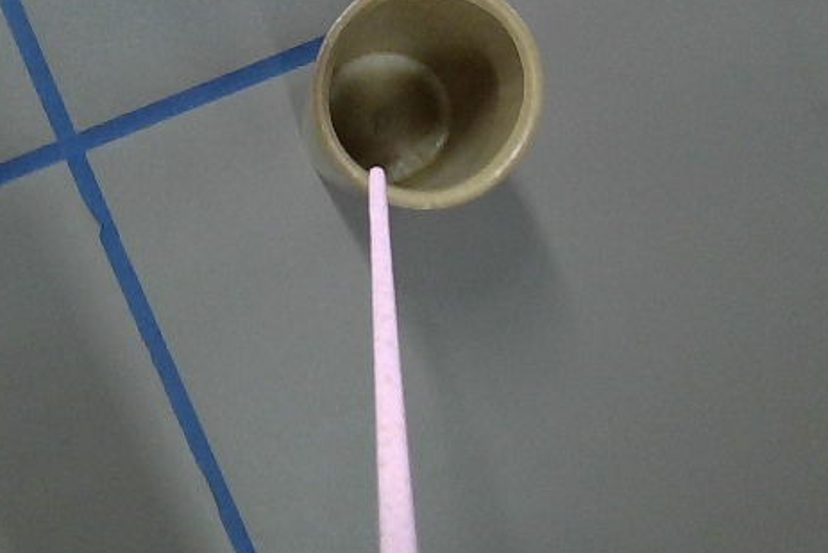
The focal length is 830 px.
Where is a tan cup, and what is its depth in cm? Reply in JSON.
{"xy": [426, 74], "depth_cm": 40.7}
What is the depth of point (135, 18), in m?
0.41
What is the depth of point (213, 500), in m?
0.43
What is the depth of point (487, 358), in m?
0.44
